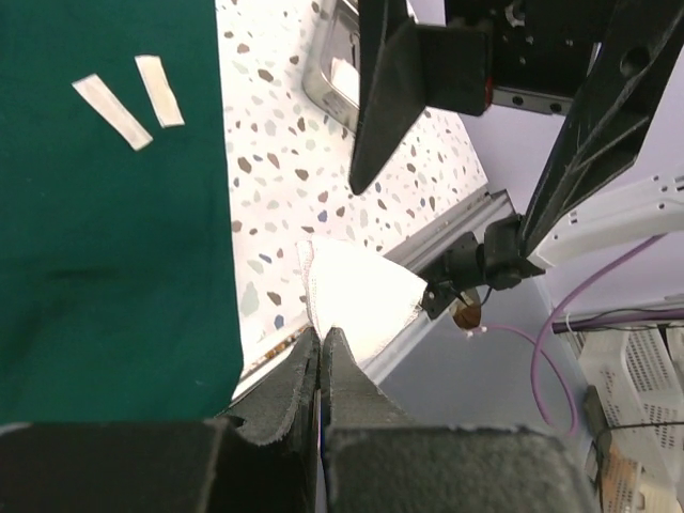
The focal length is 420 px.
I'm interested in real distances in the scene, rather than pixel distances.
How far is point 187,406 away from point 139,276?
11.9cm

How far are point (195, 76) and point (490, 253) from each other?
16.51 inches

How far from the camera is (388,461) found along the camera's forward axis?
32mm

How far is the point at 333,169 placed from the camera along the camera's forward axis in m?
0.55

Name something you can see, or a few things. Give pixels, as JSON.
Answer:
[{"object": "shiny steel tray", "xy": [326, 64]}]

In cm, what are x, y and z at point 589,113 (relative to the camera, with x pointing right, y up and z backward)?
(9.2, 5.6, -15.7)

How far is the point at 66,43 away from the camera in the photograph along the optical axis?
0.35m

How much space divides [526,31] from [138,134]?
0.33m

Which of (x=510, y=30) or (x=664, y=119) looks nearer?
(x=510, y=30)

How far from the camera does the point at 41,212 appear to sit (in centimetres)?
31.6

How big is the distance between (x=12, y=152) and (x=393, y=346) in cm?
43.3

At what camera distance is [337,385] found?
90mm

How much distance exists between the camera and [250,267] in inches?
17.01

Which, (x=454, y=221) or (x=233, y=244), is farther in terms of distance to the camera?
(x=454, y=221)

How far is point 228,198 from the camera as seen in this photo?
0.43m

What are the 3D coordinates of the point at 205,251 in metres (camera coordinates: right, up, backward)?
(-0.137, 0.008, -0.399)

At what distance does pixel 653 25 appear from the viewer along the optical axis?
14.0 cm

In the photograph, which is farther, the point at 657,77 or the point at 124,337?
the point at 124,337
